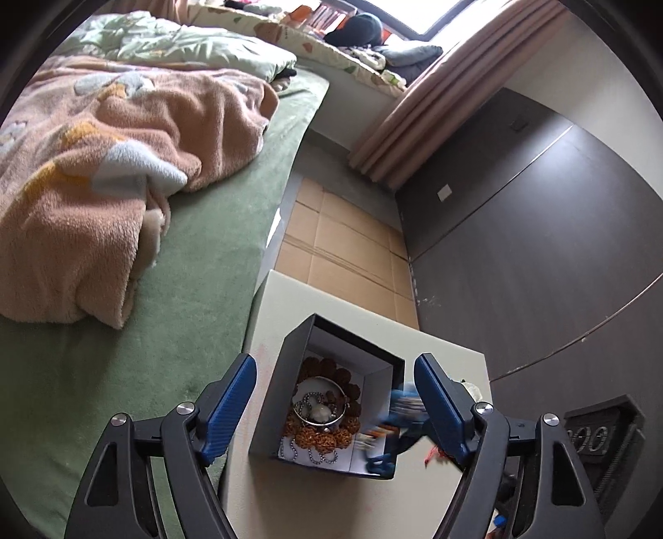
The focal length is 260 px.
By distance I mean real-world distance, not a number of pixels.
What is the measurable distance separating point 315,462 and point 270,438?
6.1cm

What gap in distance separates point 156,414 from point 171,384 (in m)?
0.028

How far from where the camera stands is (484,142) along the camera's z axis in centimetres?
104.8

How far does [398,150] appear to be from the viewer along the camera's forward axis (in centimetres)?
134.0

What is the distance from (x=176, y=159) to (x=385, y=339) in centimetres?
32.3

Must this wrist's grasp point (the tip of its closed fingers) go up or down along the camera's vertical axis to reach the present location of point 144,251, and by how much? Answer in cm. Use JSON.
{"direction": "up", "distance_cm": 6.3}

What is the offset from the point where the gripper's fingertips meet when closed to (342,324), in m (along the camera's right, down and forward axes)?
(0.010, 0.006, 0.158)

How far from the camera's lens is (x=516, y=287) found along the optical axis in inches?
28.70

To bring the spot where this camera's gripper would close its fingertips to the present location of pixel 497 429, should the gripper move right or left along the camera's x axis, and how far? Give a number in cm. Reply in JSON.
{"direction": "right", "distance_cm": 5.3}

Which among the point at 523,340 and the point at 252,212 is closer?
the point at 252,212

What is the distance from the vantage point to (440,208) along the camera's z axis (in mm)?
1240

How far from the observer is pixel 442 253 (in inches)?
44.33

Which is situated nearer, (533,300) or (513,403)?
(513,403)

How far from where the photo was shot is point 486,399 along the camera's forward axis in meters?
0.372

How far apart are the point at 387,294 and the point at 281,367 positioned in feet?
3.080

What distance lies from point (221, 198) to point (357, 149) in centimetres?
137.0

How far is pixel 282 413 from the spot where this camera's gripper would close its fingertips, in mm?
60

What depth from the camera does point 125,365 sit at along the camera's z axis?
141mm

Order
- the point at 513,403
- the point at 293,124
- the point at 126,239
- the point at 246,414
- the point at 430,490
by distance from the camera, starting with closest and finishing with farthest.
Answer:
the point at 126,239 < the point at 246,414 < the point at 430,490 < the point at 293,124 < the point at 513,403

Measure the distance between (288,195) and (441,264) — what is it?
0.768 meters

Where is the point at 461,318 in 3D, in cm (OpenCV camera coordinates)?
(50.3, 11.8, 90.7)

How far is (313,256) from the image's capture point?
3.192ft

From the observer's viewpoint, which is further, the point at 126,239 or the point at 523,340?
the point at 523,340

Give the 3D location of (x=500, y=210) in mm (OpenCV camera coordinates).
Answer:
(711, -332, 880)

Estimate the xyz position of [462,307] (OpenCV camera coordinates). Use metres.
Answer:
(0.515, 0.074, 0.926)

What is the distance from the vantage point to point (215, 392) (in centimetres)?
8.2

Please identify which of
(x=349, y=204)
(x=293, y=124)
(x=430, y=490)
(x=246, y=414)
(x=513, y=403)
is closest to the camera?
(x=246, y=414)
